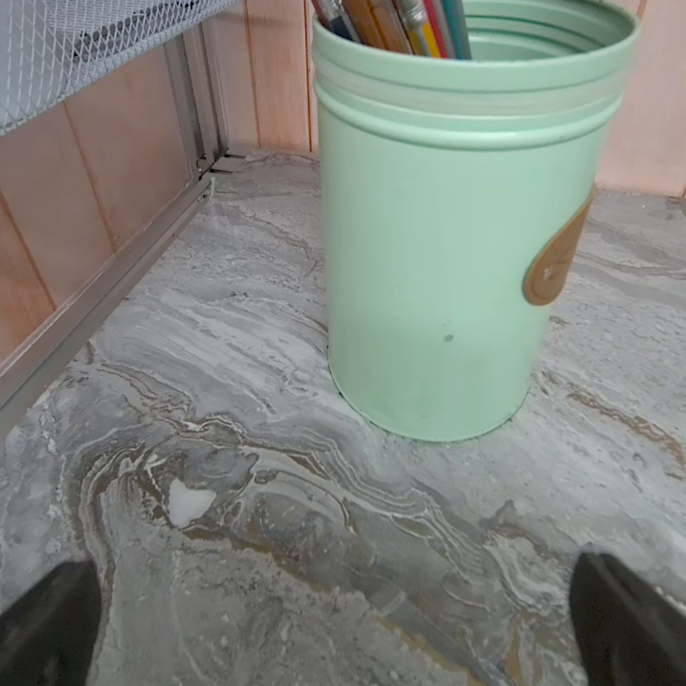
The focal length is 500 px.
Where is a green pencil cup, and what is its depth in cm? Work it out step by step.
Location: (438, 234)
Edge pixels: (320, 171), (579, 235)
Apparent size = √((579 - 320)² + (235 - 171)²) = 267 px
Real size ≈ 9.5 cm
Depth = focal length × real size / apparent size = 500 × 9.5 / 267 = 17.8 cm
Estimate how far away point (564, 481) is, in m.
0.21
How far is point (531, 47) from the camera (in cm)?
21.4
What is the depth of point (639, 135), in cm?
39.7
